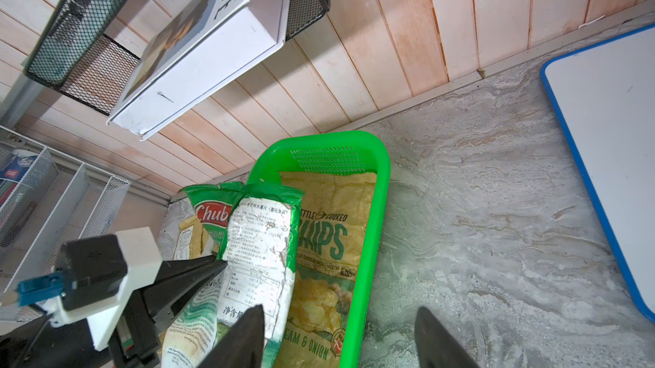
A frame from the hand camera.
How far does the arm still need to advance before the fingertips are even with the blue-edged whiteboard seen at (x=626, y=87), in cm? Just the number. 23.2
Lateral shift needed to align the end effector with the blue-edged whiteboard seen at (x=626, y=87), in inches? right 12.6
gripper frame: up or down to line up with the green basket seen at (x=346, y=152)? down
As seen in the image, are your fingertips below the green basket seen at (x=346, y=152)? yes
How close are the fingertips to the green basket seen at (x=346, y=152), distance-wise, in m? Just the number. 0.294
